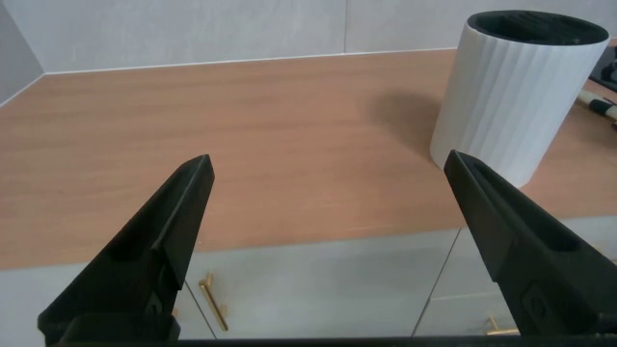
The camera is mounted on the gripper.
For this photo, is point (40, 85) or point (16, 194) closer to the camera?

point (16, 194)

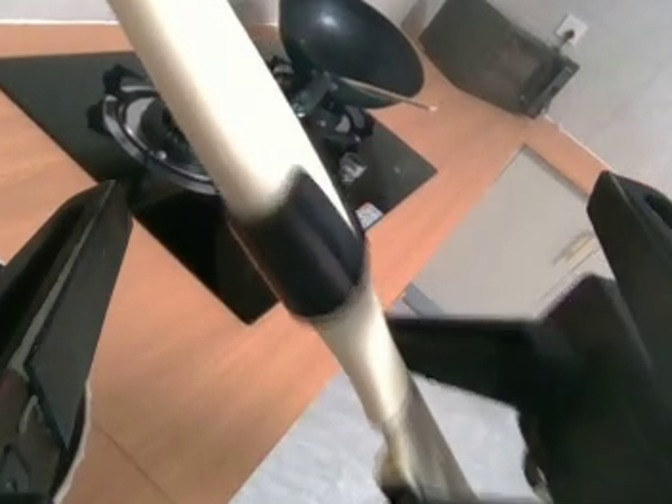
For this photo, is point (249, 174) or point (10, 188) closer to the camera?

point (249, 174)

